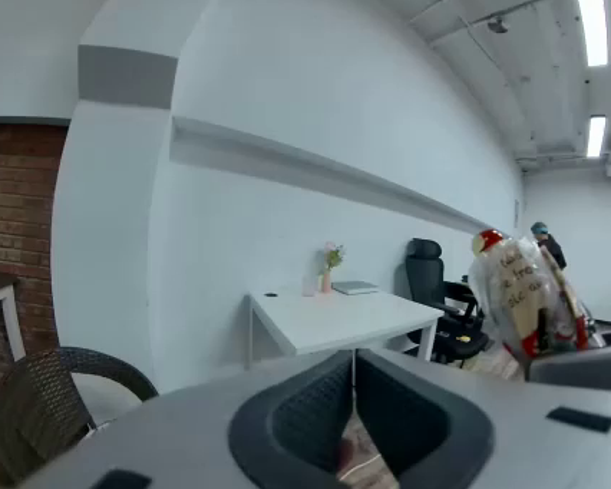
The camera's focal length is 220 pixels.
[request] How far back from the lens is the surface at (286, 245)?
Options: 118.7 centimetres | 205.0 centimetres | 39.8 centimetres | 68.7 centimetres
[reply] 118.7 centimetres
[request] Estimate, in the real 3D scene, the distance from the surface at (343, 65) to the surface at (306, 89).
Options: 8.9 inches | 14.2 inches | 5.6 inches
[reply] 14.2 inches
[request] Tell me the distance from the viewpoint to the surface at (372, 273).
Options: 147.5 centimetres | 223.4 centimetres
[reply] 147.5 centimetres
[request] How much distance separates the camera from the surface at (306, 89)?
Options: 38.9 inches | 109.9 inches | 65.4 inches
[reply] 38.9 inches
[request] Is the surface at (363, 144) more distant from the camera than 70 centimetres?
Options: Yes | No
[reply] Yes
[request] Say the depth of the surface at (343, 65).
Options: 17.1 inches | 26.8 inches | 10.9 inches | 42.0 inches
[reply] 42.0 inches
